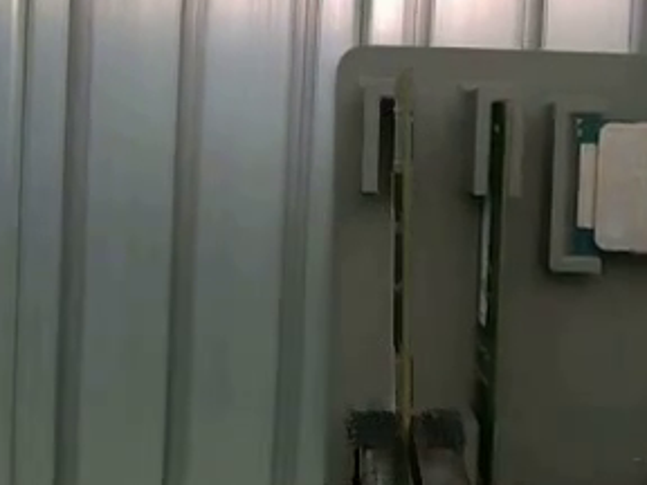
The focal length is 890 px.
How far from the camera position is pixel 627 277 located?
30.7cm

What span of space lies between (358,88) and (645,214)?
0.105 meters

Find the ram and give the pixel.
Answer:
[403, 268]

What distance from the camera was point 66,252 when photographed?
31.7cm

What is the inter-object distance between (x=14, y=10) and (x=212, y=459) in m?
0.174

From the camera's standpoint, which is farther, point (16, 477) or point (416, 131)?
point (16, 477)

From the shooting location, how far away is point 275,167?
313 millimetres

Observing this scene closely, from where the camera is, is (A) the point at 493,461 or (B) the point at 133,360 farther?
(B) the point at 133,360

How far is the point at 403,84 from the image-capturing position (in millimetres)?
284

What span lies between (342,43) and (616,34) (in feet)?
0.318

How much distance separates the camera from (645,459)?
315 mm

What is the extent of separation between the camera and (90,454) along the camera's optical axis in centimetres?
32.5

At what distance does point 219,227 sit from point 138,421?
0.075m

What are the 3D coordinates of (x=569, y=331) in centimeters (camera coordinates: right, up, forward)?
(8.5, -3.0, 30.9)

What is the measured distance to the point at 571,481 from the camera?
12.41 inches

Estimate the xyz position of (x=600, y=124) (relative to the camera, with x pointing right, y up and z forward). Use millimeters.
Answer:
(92, 39, 290)

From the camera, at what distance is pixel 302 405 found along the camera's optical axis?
0.322 m
